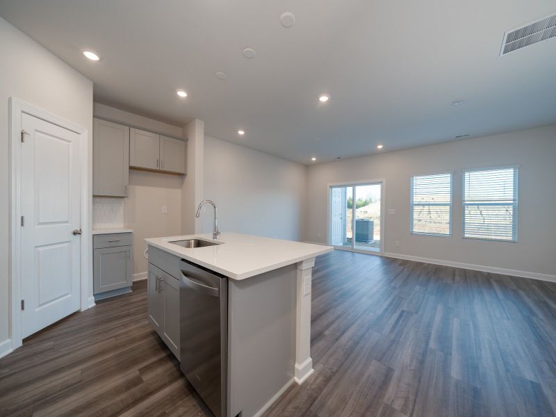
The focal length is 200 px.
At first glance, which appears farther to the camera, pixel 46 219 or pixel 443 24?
pixel 46 219

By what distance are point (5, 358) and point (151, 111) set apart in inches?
130

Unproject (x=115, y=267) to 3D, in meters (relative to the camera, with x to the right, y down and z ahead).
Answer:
(-2.29, 0.82, 2.81)

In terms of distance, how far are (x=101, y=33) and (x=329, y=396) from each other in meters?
3.57

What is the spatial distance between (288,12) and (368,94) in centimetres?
167

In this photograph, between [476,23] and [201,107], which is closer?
[476,23]

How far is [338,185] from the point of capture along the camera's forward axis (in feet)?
21.3

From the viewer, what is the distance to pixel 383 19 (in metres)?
1.68

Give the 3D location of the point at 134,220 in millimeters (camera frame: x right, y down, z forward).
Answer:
(-2442, 207, 3414)

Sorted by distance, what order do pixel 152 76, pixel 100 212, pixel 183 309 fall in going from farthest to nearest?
pixel 100 212 → pixel 152 76 → pixel 183 309

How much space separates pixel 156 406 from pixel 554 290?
5.65 metres

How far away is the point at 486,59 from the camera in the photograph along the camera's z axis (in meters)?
2.10

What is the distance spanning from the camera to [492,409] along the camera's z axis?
1.31 m

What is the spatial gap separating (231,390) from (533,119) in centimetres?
587

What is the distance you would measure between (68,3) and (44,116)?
110cm

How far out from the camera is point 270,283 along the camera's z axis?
4.20 ft

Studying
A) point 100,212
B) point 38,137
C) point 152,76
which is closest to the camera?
point 38,137

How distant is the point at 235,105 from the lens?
3.14 meters

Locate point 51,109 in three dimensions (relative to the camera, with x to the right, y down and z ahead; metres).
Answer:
(-2.42, -1.06, 2.14)

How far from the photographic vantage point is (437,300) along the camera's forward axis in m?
2.88

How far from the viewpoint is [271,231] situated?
236 inches

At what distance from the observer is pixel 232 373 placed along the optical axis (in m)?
1.09

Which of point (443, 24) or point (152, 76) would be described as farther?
point (152, 76)
